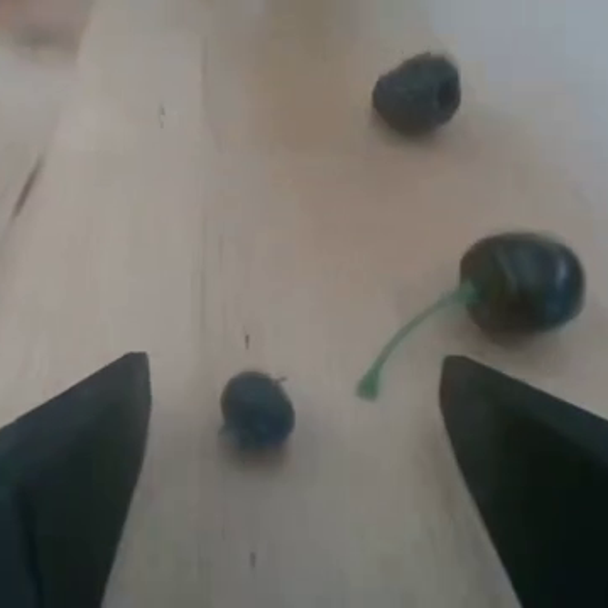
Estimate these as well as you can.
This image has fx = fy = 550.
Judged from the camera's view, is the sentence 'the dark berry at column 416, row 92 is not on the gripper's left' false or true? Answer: True
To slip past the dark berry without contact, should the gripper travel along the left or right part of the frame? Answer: Left
